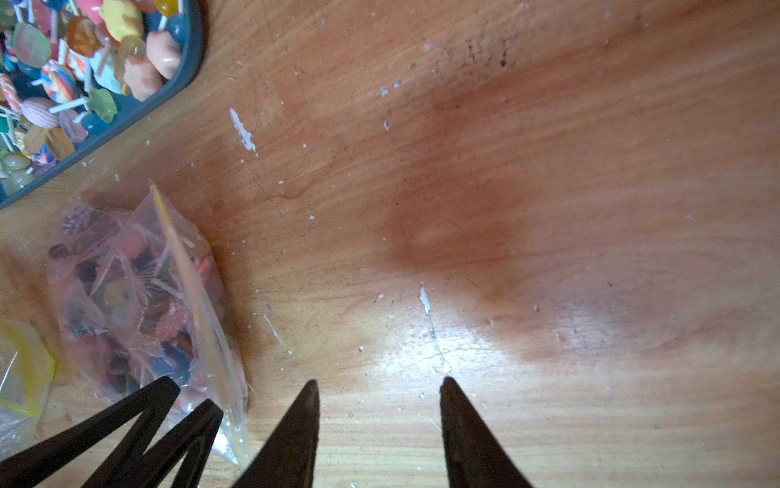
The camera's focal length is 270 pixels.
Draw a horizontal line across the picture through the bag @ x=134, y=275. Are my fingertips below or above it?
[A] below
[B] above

A

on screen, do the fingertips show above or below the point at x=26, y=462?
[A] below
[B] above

B

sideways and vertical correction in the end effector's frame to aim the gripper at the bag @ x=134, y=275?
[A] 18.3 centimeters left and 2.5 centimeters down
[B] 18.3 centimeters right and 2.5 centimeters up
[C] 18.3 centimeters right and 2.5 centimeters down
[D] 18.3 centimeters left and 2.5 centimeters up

A

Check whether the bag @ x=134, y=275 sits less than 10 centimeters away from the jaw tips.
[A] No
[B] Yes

A

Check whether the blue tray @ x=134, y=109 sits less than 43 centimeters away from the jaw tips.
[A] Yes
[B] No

A

